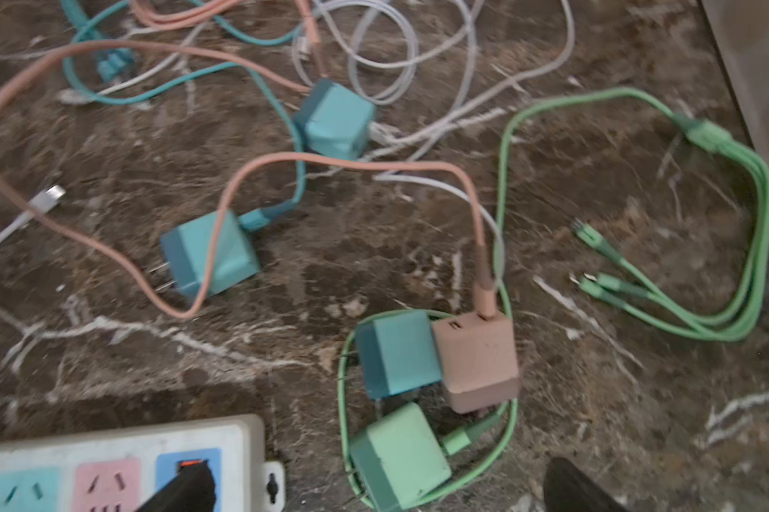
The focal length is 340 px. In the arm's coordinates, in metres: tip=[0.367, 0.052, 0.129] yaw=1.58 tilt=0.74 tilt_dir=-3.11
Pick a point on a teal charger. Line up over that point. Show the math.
Teal charger: at (398, 358)
Spot straight below the gripper: (379, 433)
Gap right in the image ≈ 0.011 m
Gap up in the image ≈ 0.038 m
Image right, in the arm's axes = (cos(yaw), sin(yaw)) = (cos(1.58), sin(1.58)) = (-0.009, 1.000)
Image up, in the arm's axes = (-sin(yaw), cos(yaw)) = (-1.000, -0.009)
Move = gap right * image right + gap up * image up = 0.011 * (-0.009, 1.000) + 0.038 * (-1.000, -0.009) = (-0.038, 0.011) m
Target = tip + move = (0.367, 0.052) + (-0.038, 0.011) = (0.329, 0.063) m
Length of the move = sqrt((-0.038)^2 + 0.011^2) = 0.040 m
Lined up before moving (within 0.02 m)? 0.040 >= 0.02, so no
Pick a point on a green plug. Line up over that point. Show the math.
Green plug: at (398, 458)
Spot straight below the gripper: (379, 433)
Gap right in the image ≈ 0.010 m
Gap up in the image ≈ -0.011 m
Image right, in the arm's axes = (cos(yaw), sin(yaw)) = (cos(1.58), sin(1.58)) = (-0.009, 1.000)
Image up, in the arm's axes = (-sin(yaw), cos(yaw)) = (-1.000, -0.009)
Move = gap right * image right + gap up * image up = 0.010 * (-0.009, 1.000) + (-0.011) * (-1.000, -0.009) = (0.011, 0.010) m
Target = tip + move = (0.367, 0.052) + (0.011, 0.010) = (0.378, 0.062) m
Length of the move = sqrt(0.011^2 + 0.010^2) = 0.015 m
Lined up before moving (within 0.02 m)? 0.015 < 0.02, so yes
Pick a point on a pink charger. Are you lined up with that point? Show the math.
Pink charger: at (475, 358)
Spot straight below the gripper: (379, 433)
Gap right in the image ≈ 0.052 m
Gap up in the image ≈ 0.037 m
Image right, in the arm's axes = (cos(yaw), sin(yaw)) = (cos(1.58), sin(1.58)) = (-0.009, 1.000)
Image up, in the arm's axes = (-sin(yaw), cos(yaw)) = (-1.000, -0.009)
Move = gap right * image right + gap up * image up = 0.052 * (-0.009, 1.000) + 0.037 * (-1.000, -0.009) = (-0.037, 0.052) m
Target = tip + move = (0.367, 0.052) + (-0.037, 0.052) = (0.330, 0.104) m
Length of the move = sqrt((-0.037)^2 + 0.052^2) = 0.064 m
Lined up (within 0.02 m)? 0.064 >= 0.02, so no
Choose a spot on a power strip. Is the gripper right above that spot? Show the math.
Power strip: at (56, 445)
Spot straight below the gripper: (379, 433)
Gap right in the image ≈ -0.171 m
Gap up in the image ≈ -0.003 m
Image right, in the arm's axes = (cos(yaw), sin(yaw)) = (cos(1.58), sin(1.58)) = (-0.009, 1.000)
Image up, in the arm's axes = (-sin(yaw), cos(yaw)) = (-1.000, -0.009)
Move = gap right * image right + gap up * image up = -0.171 * (-0.009, 1.000) + (-0.003) * (-1.000, -0.009) = (0.005, -0.171) m
Target = tip + move = (0.367, 0.052) + (0.005, -0.171) = (0.372, -0.119) m
Length of the move = sqrt(0.005^2 + (-0.171)^2) = 0.171 m
Lined up (within 0.02 m)? 0.171 >= 0.02, so no
